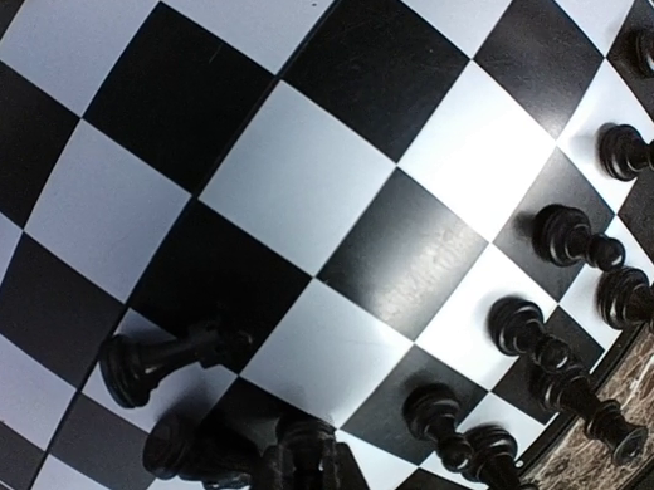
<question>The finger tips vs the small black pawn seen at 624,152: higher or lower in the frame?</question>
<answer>Lower</answer>
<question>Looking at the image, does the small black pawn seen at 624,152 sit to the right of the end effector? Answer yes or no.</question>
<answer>Yes</answer>
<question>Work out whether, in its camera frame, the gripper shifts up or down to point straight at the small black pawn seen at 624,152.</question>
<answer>up</answer>
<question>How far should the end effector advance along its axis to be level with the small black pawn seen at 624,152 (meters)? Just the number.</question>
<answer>0.029</answer>
